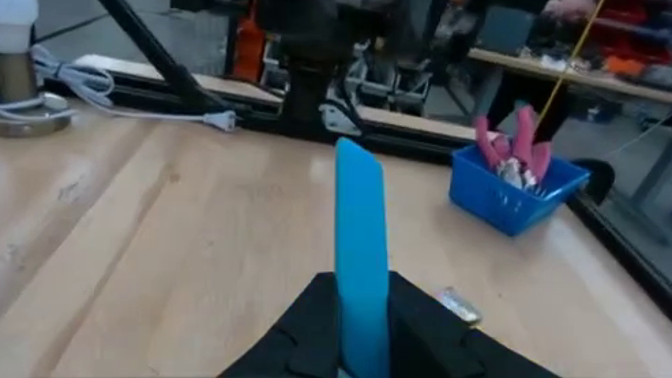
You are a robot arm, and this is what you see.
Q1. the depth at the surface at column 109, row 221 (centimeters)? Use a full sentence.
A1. In this image, the depth of the surface at column 109, row 221 is roughly 37.8 cm.

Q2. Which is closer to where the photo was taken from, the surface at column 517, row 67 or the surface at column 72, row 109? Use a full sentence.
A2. For the surface at column 517, row 67 versus the surface at column 72, row 109, closer to the camera is the surface at column 72, row 109.

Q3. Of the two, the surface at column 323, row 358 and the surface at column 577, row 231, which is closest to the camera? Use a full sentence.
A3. Comparing the surface at column 323, row 358 with the surface at column 577, row 231, the nearer to the camera is the surface at column 323, row 358.

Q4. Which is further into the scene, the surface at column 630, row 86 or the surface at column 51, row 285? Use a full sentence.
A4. Looking at the surface at column 630, row 86 and the surface at column 51, row 285, the one further back is the surface at column 630, row 86.

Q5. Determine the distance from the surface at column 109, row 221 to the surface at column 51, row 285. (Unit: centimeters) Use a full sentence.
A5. As the crow flies, the surface at column 109, row 221 to the surface at column 51, row 285 is 8.7 cm.

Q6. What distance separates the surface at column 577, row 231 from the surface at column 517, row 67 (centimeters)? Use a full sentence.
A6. The distance separating the surface at column 577, row 231 and the surface at column 517, row 67 is roughly 182.4 cm.

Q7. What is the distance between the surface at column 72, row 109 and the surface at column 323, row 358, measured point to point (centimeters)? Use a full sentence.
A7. The surface at column 72, row 109 and the surface at column 323, row 358 sit about 60.4 cm from each other.

